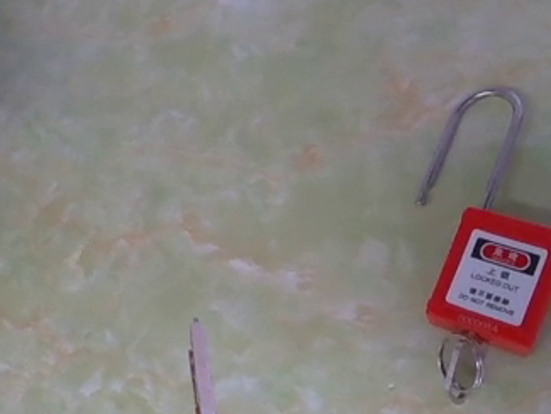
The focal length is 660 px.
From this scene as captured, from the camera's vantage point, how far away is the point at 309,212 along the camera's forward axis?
0.987ft

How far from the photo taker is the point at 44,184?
1.166 feet

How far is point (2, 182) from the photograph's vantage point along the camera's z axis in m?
0.37

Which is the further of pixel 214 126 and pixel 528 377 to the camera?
pixel 214 126

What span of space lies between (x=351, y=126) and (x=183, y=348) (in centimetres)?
12.7

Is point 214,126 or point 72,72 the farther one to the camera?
point 72,72

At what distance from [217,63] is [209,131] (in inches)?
1.51

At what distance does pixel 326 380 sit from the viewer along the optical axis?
0.27 metres

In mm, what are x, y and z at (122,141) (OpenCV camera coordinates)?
(-81, -34, 349)

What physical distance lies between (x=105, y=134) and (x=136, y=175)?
3.3 cm

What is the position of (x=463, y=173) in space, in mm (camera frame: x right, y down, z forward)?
(78, -13, 285)

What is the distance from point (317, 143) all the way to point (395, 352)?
103 mm

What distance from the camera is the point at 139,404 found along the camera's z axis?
0.29 metres

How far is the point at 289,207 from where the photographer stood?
0.30 meters

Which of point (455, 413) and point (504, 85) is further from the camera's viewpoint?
point (504, 85)

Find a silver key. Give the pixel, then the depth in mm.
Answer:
(205, 397), 98 mm

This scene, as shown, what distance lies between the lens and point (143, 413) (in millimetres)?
291

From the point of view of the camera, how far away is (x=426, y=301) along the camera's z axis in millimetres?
271
